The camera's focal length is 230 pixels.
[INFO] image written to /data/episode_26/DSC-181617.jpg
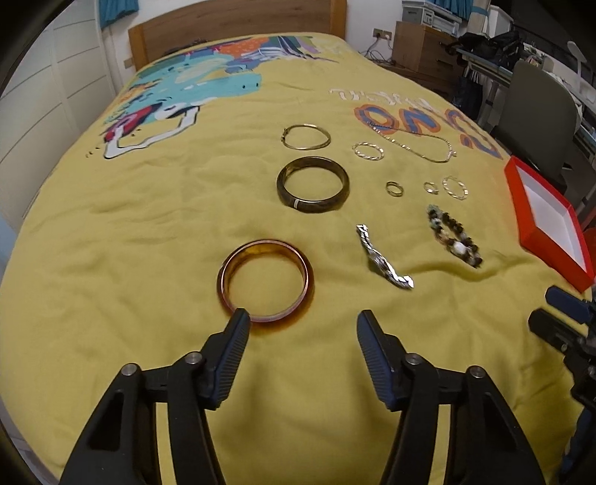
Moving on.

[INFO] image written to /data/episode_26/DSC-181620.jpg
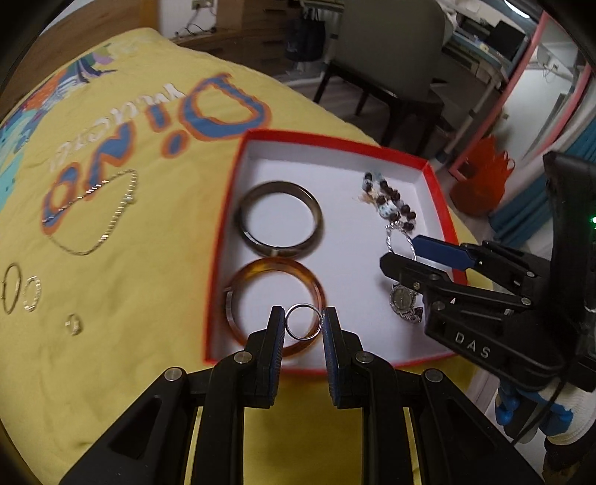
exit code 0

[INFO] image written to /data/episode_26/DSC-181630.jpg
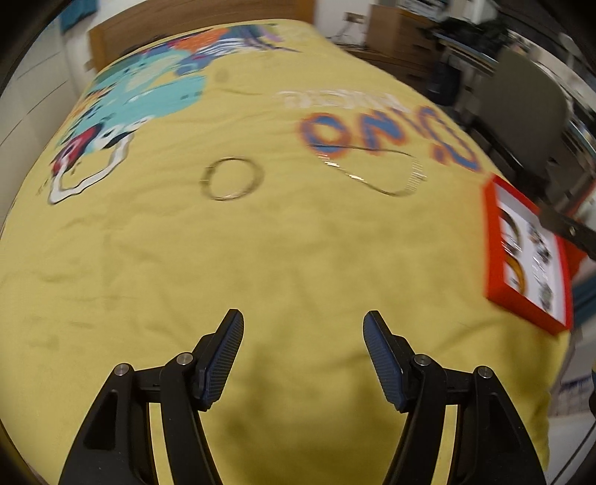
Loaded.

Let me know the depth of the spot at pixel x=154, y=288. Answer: 178 millimeters
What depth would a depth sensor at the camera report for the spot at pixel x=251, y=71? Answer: 451 millimeters
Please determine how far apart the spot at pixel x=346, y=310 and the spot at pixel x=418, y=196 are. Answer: 175 millimeters
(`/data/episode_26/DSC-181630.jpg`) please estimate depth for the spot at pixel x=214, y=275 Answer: 188 millimeters
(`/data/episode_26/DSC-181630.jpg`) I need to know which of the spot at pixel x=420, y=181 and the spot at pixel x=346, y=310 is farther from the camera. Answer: The spot at pixel x=420, y=181
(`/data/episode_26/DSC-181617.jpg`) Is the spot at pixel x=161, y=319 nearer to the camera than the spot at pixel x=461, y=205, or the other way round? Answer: The spot at pixel x=161, y=319
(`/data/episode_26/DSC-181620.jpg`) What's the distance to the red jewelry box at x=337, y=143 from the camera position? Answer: 209 millimeters
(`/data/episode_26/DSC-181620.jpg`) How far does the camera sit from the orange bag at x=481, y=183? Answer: 857 millimeters
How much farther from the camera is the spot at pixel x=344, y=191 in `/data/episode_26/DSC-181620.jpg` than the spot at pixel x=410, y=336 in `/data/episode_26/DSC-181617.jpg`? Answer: 76 millimeters
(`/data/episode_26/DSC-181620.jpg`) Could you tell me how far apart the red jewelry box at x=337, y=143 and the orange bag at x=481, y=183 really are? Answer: 1105 millimeters
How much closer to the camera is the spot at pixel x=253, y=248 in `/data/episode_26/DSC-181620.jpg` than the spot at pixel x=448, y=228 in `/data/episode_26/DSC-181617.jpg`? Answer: 28 millimeters
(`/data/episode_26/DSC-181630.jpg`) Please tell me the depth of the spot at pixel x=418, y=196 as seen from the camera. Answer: 254 millimeters
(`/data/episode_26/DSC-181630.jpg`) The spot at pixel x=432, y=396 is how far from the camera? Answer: 53 millimeters
